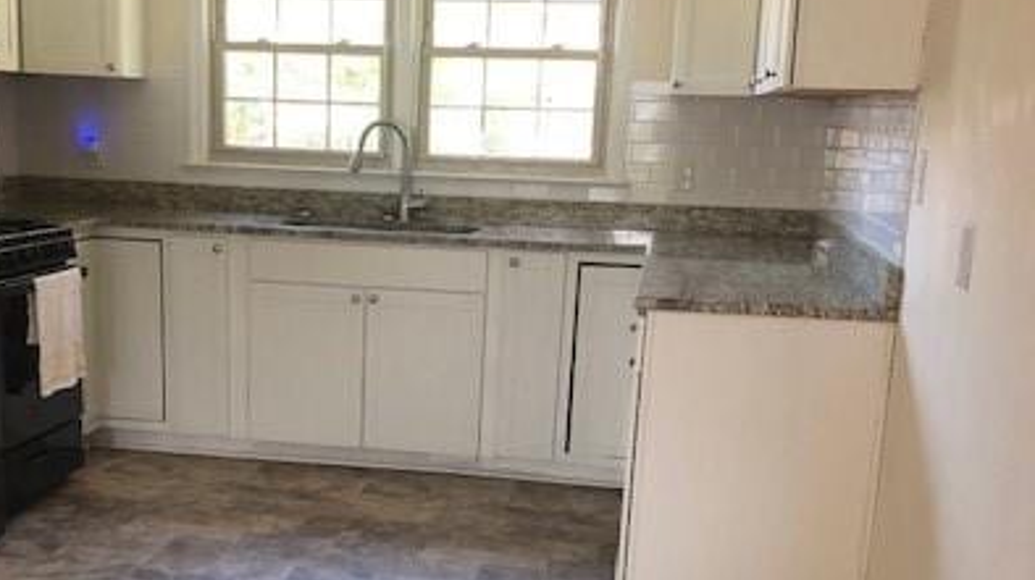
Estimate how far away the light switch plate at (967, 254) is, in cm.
242.3
